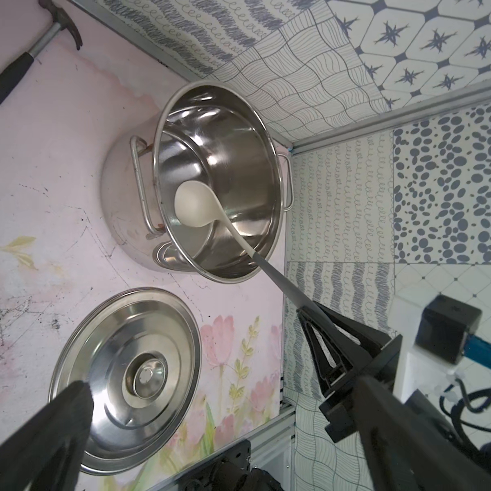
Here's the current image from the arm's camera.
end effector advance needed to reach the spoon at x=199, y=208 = 0.338 m
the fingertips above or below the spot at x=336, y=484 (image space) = above
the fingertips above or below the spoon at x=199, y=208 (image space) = below
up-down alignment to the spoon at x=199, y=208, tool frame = down: 0.065 m
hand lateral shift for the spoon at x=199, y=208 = left: 0.036 m
